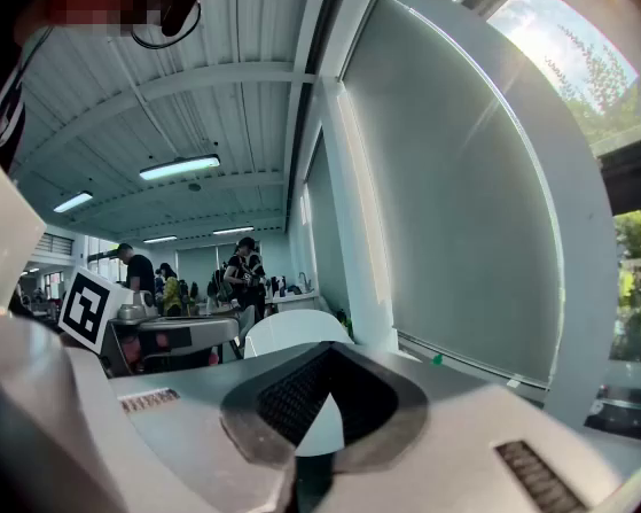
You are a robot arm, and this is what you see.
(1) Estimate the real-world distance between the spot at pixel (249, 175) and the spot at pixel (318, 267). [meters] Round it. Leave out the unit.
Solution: 2.1
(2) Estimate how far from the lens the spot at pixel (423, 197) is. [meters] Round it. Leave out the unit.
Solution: 0.6
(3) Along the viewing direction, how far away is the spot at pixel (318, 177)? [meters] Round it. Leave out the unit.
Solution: 2.0
